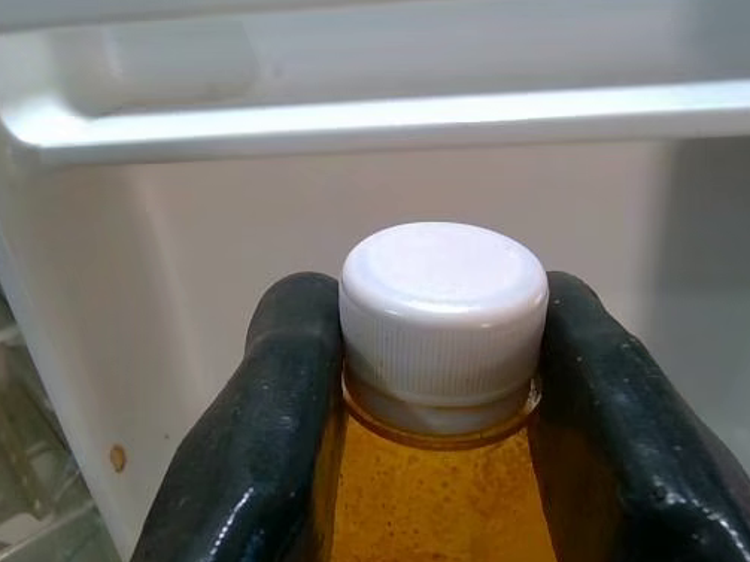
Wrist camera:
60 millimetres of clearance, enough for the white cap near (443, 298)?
yes
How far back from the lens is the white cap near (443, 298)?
around 74 millimetres
